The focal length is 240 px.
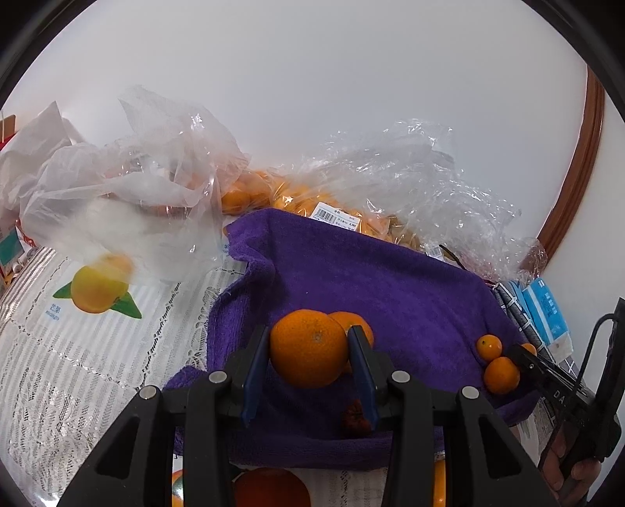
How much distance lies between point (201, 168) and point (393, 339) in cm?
20.2

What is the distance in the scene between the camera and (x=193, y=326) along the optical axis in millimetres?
149

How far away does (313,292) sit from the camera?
8.27 inches

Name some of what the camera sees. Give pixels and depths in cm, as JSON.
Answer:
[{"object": "large orange", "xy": [308, 352], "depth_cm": 10.1}, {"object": "small dark red fruit", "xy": [356, 417], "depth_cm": 11.6}, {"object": "purple towel", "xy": [390, 280], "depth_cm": 26.5}]

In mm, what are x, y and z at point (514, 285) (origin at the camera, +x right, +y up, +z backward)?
(369, -26, -311)

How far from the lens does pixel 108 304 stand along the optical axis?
130 millimetres

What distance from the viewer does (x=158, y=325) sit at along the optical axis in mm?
138

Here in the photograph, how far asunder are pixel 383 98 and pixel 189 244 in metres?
0.337

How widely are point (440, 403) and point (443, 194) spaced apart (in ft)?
1.262

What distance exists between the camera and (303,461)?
86mm

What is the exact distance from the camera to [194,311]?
0.519ft

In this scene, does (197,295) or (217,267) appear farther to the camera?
(217,267)

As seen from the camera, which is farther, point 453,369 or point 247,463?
point 453,369

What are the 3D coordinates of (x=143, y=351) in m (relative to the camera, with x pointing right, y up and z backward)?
(-0.105, -0.052, -0.120)

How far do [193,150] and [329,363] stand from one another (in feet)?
0.497

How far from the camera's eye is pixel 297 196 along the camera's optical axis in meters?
0.299

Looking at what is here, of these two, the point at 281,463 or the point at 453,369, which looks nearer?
the point at 281,463

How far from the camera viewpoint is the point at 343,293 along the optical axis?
0.726 feet
